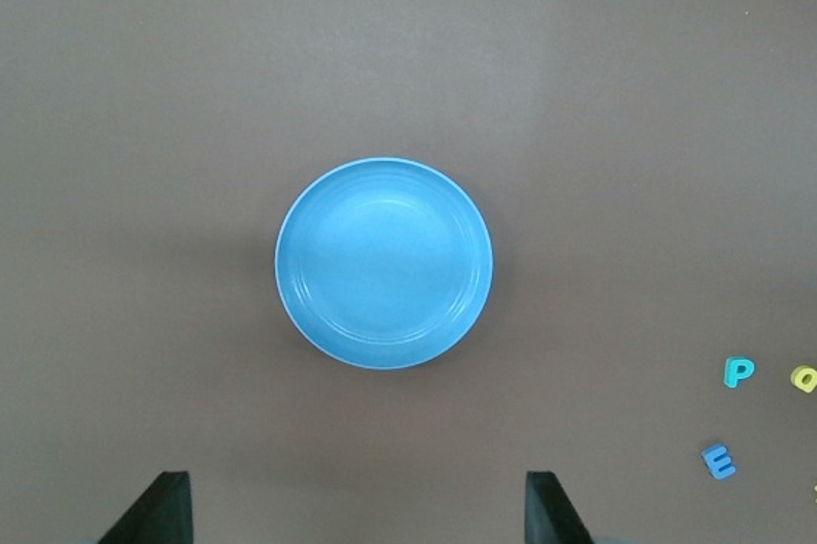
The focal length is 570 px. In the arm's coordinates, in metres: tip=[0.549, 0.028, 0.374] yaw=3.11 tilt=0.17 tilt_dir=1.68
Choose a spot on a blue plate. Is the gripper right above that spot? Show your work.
Blue plate: pixel (382, 259)
Going straight down, the gripper lands at: (374, 236)
Offset right in the image: about 0.008 m
Offset up in the image: about -0.023 m
Image right, in the arm's axes = (cos(yaw), sin(yaw)) = (cos(3.11), sin(3.11)) = (-1.000, 0.032)
Image up, in the arm's axes = (-sin(yaw), cos(yaw)) = (-0.032, -1.000)
Move = offset right * image right + offset up * image up = 0.008 * (-1.000, 0.032) + (-0.023) * (-0.032, -1.000) = (-0.007, 0.023) m
New position = tip + move = (0.549, 0.028) + (-0.007, 0.023) = (0.542, 0.051) m
Distance to move = sqrt((-0.007)^2 + 0.023^2) = 0.024 m
Lined up (within 0.02 m)? 0.024 >= 0.02, so no
